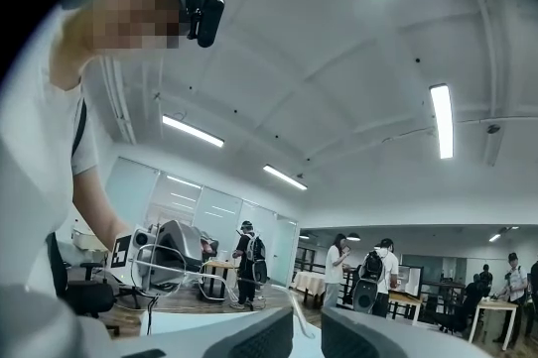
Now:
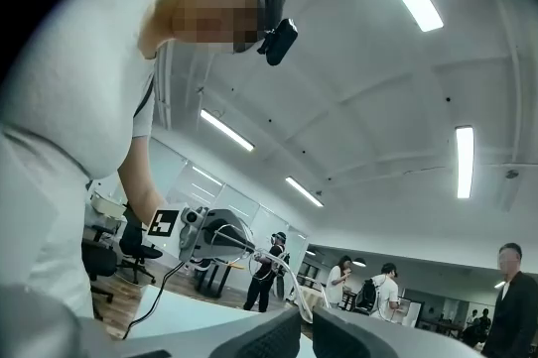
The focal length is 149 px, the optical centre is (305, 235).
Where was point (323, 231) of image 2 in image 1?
[312, 213]
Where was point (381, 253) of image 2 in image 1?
[373, 225]
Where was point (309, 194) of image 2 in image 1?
[290, 179]
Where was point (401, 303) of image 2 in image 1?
[401, 271]
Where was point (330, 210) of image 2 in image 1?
[314, 191]
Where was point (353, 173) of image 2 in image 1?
[332, 149]
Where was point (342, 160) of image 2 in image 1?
[318, 138]
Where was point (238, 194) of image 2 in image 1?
[219, 194]
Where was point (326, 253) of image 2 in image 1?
[319, 234]
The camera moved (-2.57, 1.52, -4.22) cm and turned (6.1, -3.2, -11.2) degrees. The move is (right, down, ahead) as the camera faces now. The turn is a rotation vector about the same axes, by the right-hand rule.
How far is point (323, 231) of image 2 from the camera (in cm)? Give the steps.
Match in image 1: (312, 213)
Lens distortion: small
Corrected for the turn = (312, 213) rotated by (-6.1, 3.2, 11.2) degrees = (323, 231)
Disparity in x = 323 - 323 = 0 px, too small to triangulate
Depth by eye ≈ 519.8 cm
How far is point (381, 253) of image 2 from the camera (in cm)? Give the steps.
Match in image 1: (373, 225)
Lens distortion: too large to triangulate
Depth by eye ≈ 346.9 cm
